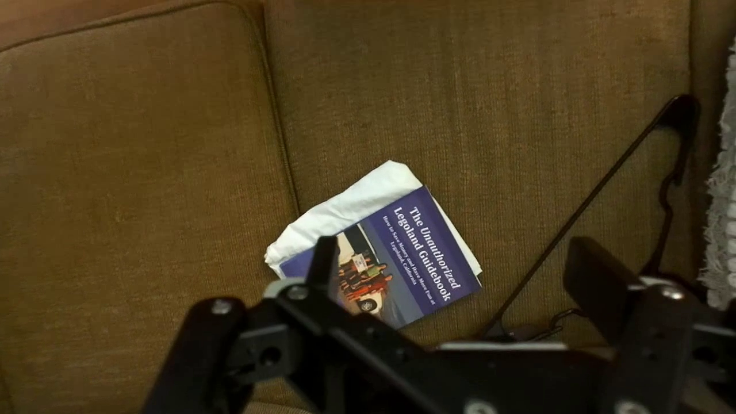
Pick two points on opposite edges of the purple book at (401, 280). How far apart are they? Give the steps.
True size: about 15.4 cm
Endpoints: (366, 217), (421, 317)
Size in the image = sqrt((421 - 366)^2 + (317 - 217)^2) = 114 px
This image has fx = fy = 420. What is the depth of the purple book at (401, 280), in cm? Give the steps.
Depth = focal length * true size / size in the image = 420 * 15.4 / 114 = 56.7 cm
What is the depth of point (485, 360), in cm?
9.2
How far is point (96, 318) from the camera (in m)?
0.66
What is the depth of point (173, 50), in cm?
59.8
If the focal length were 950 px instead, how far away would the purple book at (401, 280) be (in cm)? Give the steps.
Depth = focal length * true size / size in the image = 950 * 15.4 / 114 = 128.3 cm
